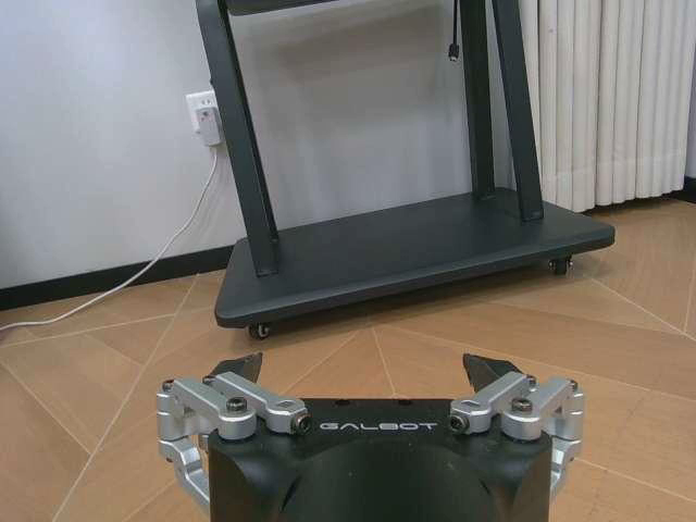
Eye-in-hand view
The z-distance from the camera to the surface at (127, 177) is 1036 millimeters.
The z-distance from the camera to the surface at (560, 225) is 769 millimeters.
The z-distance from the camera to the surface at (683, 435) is 427 millimeters.
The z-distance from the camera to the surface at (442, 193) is 1121 millimeters.
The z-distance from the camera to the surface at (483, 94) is 929 millimeters.
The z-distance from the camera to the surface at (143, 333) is 853 millimeters.
